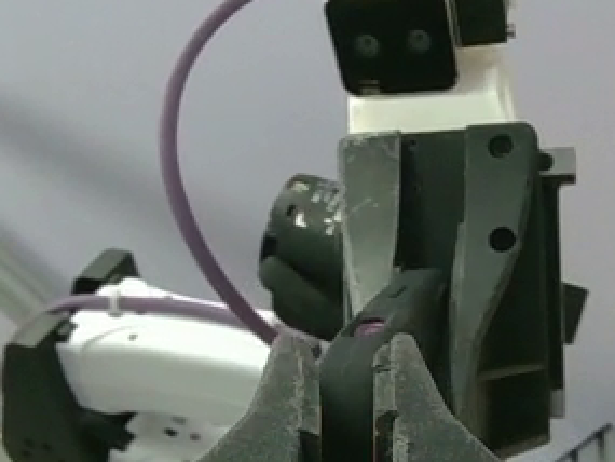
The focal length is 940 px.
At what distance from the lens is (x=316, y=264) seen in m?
0.390

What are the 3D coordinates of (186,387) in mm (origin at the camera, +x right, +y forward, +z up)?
(-61, 482, -80)

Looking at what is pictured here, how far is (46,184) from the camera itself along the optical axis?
84.0 centimetres

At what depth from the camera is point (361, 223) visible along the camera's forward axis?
11.32 inches

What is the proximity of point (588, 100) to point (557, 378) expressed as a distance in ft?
1.462

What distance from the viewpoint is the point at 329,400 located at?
0.383 feet

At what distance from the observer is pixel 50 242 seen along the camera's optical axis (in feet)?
2.822

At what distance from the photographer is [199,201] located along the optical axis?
2.656 ft

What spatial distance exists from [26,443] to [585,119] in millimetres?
454

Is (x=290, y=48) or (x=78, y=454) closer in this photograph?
(x=78, y=454)

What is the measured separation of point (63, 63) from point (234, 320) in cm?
39.3

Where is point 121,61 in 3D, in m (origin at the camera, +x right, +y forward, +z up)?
(-0.150, 0.779, 0.138)

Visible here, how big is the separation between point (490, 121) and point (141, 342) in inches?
9.59

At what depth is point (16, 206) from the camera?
85.6 cm

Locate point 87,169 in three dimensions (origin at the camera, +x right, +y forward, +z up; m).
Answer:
(-0.189, 0.822, 0.052)

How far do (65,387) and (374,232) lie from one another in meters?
0.282

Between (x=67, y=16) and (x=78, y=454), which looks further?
(x=67, y=16)

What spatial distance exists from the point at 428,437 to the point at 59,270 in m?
0.810

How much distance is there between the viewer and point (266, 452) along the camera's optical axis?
3.73 inches

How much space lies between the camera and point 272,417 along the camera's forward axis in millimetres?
105
